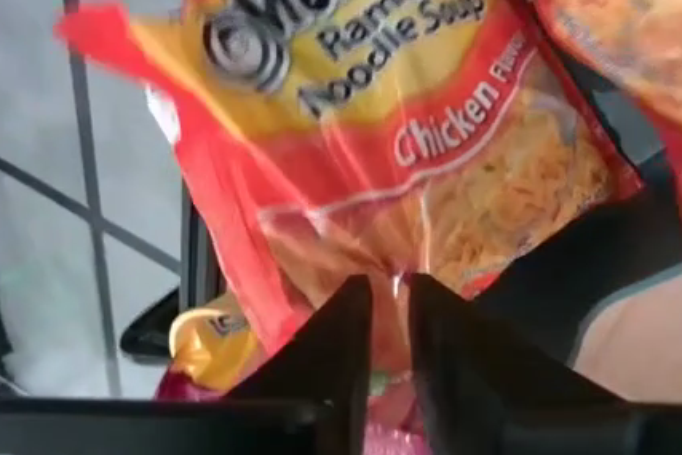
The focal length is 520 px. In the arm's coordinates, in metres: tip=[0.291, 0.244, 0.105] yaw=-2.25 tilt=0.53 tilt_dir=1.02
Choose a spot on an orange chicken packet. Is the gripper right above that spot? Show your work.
Orange chicken packet: at (380, 150)
Spot straight below the gripper: (425, 249)
Offset right in the picture ≈ -0.016 m
Offset up in the picture ≈ 0.021 m
Picture right, in the arm's axes = (cos(yaw), sin(yaw)) = (cos(-2.25), sin(-2.25)) = (-0.628, -0.778)
Picture up, in the arm's axes = (-sin(yaw), cos(yaw)) = (0.778, -0.628)
Move = offset right * picture right + offset up * picture up = -0.016 * (-0.628, -0.778) + 0.021 * (0.778, -0.628) = (0.026, -0.001) m
New position = tip + move = (0.291, 0.244) + (0.026, -0.001) = (0.317, 0.243) m
Distance to move = sqrt(0.026^2 + (-0.001)^2) = 0.026 m
Lined up (within 0.02 m)? 0.026 >= 0.02, so no
